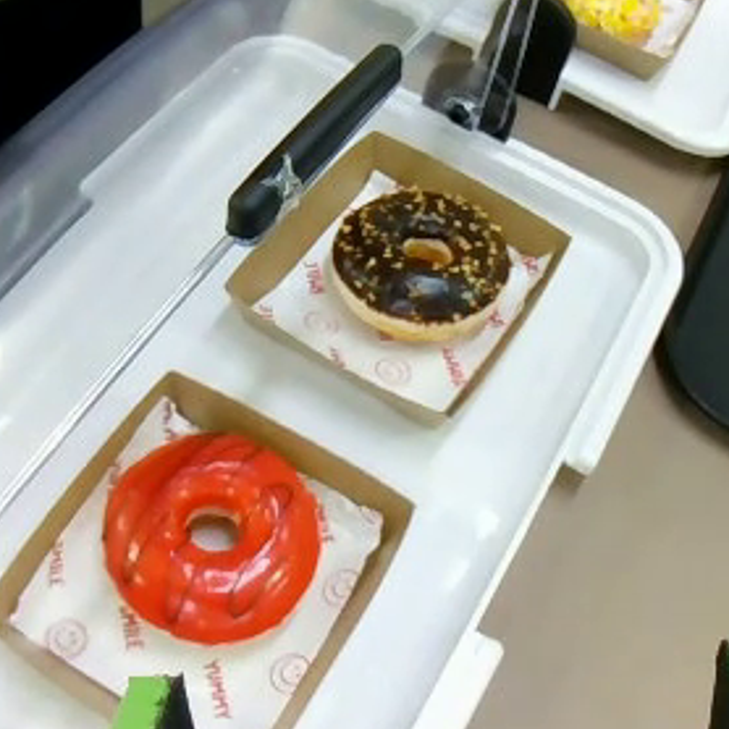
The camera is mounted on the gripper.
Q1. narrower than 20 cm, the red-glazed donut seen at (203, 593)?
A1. yes

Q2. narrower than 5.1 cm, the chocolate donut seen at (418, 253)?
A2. no

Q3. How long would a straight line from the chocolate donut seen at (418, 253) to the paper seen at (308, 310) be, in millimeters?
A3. 64

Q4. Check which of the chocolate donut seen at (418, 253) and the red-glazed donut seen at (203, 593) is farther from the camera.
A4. chocolate donut

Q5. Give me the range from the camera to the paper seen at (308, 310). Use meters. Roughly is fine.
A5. 0.49

